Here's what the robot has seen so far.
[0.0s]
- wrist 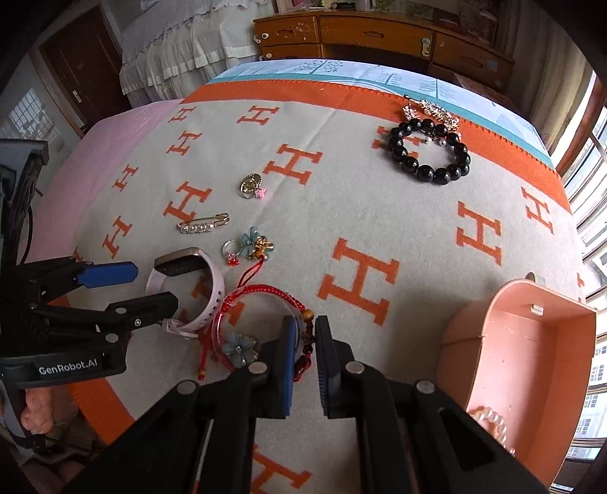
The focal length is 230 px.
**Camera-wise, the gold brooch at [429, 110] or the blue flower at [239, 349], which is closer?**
The blue flower

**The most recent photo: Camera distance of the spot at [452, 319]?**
12.1 centimeters

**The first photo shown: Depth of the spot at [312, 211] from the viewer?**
17.2 centimeters

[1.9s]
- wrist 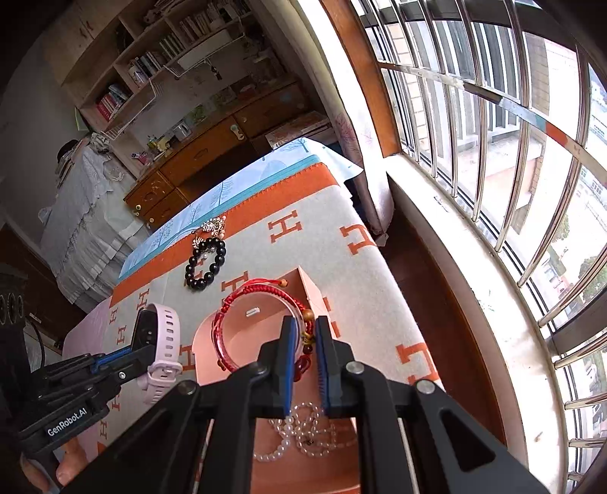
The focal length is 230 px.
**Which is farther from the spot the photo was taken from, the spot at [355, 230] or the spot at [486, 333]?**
The spot at [486, 333]

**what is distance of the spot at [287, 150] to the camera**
46.0 centimeters

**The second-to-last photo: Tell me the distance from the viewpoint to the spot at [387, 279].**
14.2 centimeters

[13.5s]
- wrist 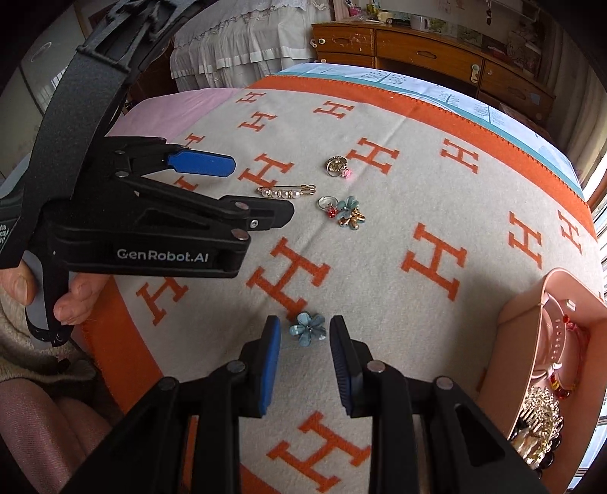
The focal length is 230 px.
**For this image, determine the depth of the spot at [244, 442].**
10.9 centimeters

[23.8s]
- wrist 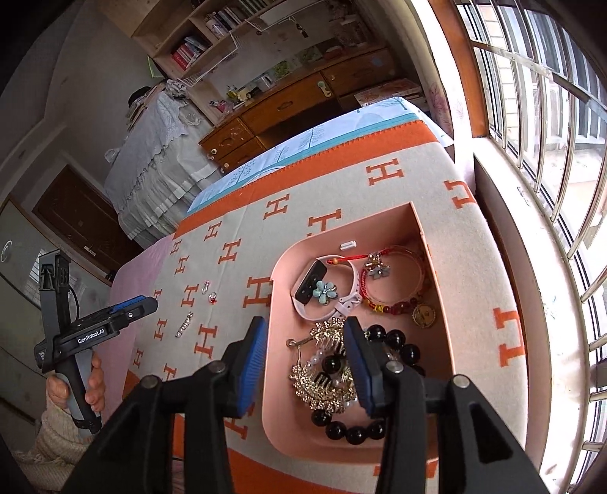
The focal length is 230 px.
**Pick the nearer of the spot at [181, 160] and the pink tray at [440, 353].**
The pink tray at [440, 353]

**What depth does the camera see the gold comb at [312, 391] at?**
15.5 centimeters

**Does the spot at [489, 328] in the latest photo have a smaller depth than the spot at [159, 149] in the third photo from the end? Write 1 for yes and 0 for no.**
1

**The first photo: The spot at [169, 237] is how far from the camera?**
18.4 centimeters

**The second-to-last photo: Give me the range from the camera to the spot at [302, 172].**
20.4 centimeters

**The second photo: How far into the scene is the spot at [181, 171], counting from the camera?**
103.7 centimeters

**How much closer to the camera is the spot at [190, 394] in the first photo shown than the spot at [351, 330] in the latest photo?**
4.0 centimeters

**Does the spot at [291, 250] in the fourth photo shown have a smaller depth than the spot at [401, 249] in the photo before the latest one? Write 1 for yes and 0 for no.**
0

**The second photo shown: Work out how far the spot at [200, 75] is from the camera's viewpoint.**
102.1 centimeters

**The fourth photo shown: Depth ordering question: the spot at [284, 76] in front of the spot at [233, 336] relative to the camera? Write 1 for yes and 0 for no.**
0

